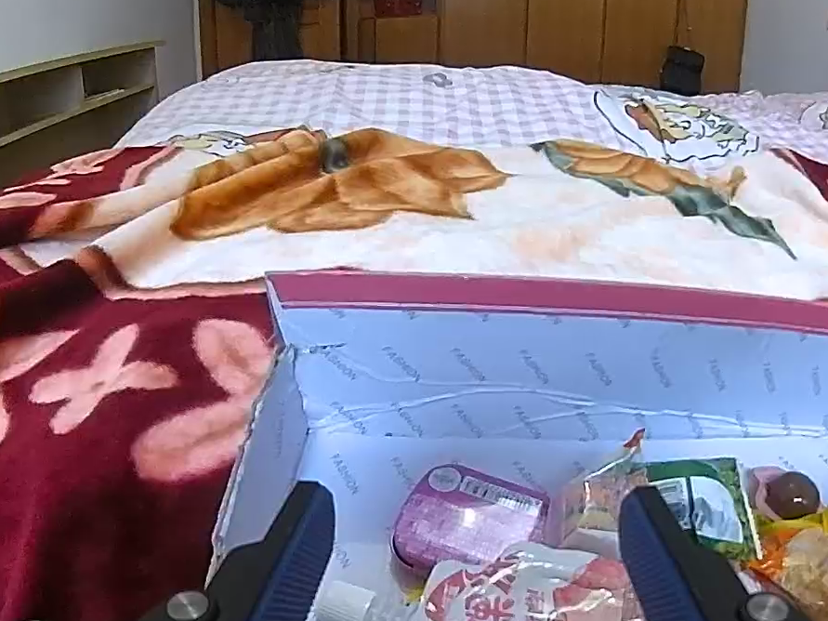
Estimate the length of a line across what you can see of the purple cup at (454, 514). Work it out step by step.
Real span ≈ 6.0 cm
Endpoints: (393, 526), (549, 498)
Span in pixels = √((549 - 393)² + (526 - 498)²) = 158 px
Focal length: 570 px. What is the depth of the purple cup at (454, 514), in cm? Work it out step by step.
Depth = focal length · real span / span in pixels = 570 · 6.0 / 158 = 21.6 cm
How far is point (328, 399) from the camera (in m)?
0.243
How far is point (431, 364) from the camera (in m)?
0.228
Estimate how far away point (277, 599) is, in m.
0.086
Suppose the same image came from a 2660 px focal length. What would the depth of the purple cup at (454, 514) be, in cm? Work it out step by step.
Depth = focal length · real span / span in pixels = 2660 · 6.0 / 158 = 101.0 cm
